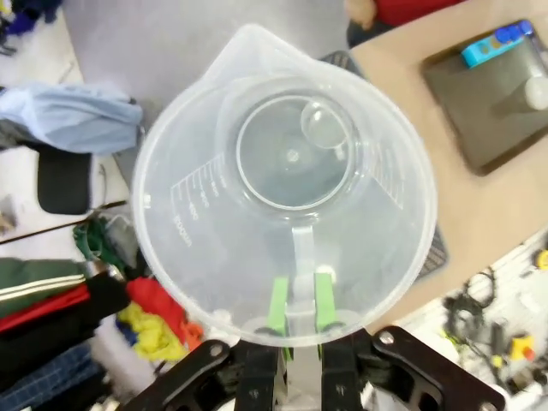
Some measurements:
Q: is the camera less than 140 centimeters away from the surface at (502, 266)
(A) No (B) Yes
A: (B) Yes
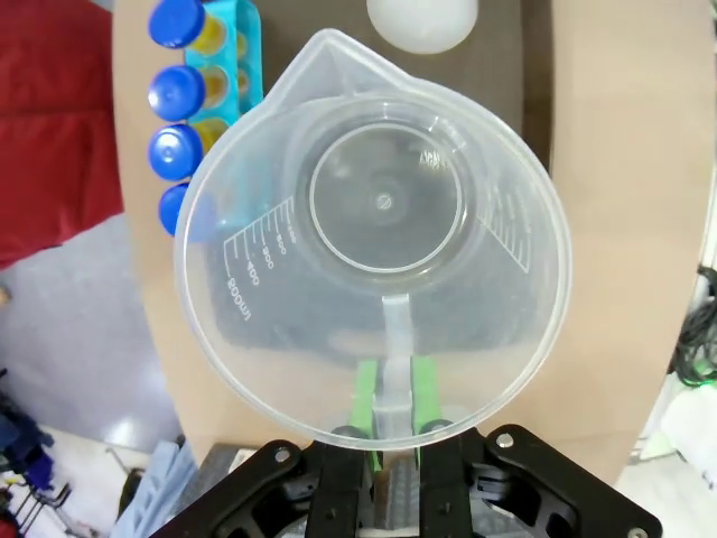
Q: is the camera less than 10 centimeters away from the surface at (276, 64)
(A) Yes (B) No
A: (B) No
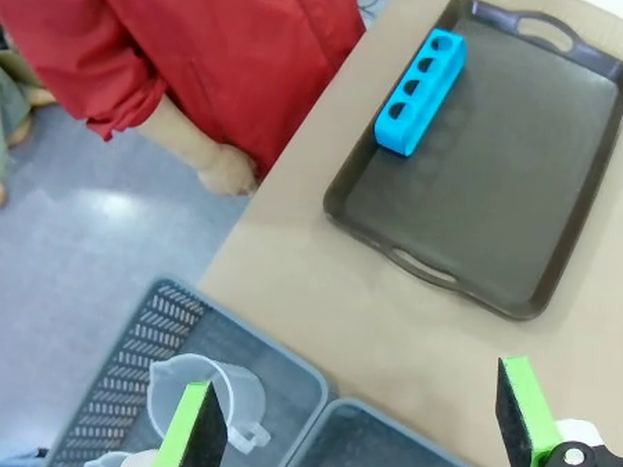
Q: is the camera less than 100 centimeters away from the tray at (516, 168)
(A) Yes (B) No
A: (A) Yes
